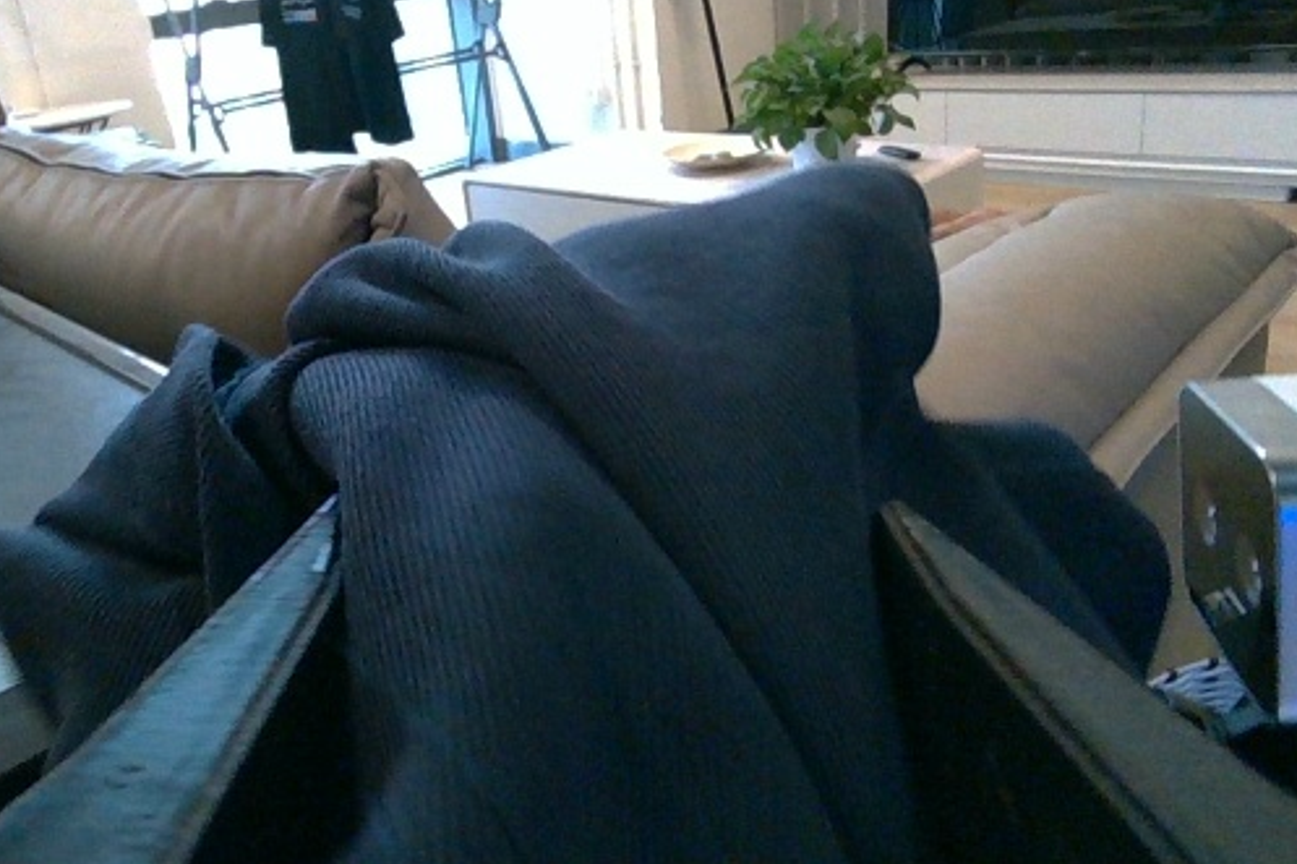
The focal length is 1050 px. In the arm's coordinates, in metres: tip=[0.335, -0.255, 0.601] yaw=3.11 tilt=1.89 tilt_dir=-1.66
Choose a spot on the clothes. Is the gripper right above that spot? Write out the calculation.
Clothes: at (611, 559)
Going straight down, the gripper lands at: (610, 527)
Offset right in the image ≈ -0.001 m
Offset up in the image ≈ -0.019 m
Image right, in the arm's axes = (cos(yaw), sin(yaw)) = (cos(3.11), sin(3.11)) = (-1.000, 0.032)
Image up, in the arm's axes = (-sin(yaw), cos(yaw)) = (-0.032, -1.000)
Move = offset right × image right + offset up × image up = -0.001 × (-1.000, 0.032) + (-0.019) × (-0.032, -1.000) = (0.002, 0.019) m
Target = tip + move = (0.335, -0.255) + (0.002, 0.019) = (0.337, -0.236) m
Distance to move = √(0.002² + 0.019²) = 0.019 m
Lined up (within 0.02 m)? 0.019 < 0.02, so yes
